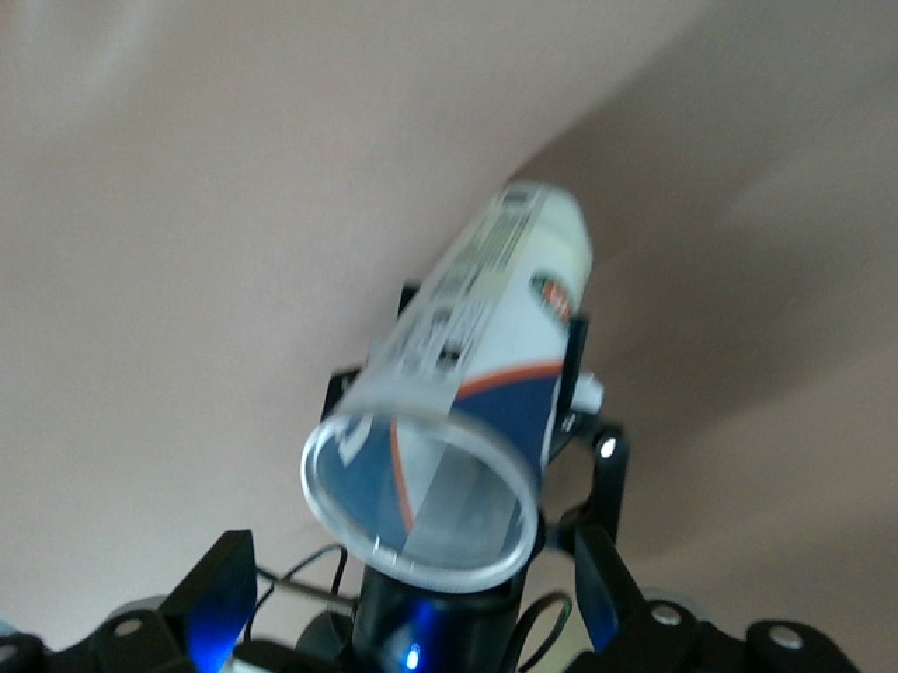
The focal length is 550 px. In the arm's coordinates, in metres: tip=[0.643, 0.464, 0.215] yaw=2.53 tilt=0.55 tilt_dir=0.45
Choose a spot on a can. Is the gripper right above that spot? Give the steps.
Can: pixel (425, 463)
Spot straight below the gripper: (434, 492)
Error right in the picture ≈ -0.004 m
Error up in the picture ≈ 0.008 m
Picture right, in the arm's axes = (cos(yaw), sin(yaw)) = (cos(2.53), sin(2.53)) = (-0.819, 0.574)
Picture up, in the arm's axes = (-sin(yaw), cos(yaw)) = (-0.574, -0.819)
Move = error right × picture right + error up × picture up = -0.004 × (-0.819, 0.574) + 0.008 × (-0.574, -0.819) = (-0.001, -0.009) m
New position = tip + move = (0.643, 0.464) + (-0.001, -0.009) = (0.642, 0.455) m
Length of the move = √((-0.001)² + (-0.009)²) = 0.009 m
Lined up (within 0.02 m)? 0.009 < 0.02, so yes
